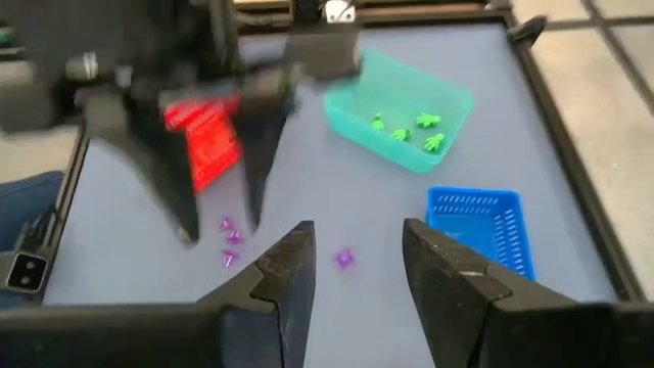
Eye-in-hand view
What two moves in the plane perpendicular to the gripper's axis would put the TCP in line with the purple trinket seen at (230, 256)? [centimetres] 13.8 centimetres to the left; 18.6 centimetres down
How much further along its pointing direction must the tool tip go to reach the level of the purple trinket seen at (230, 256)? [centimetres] 27.7 centimetres
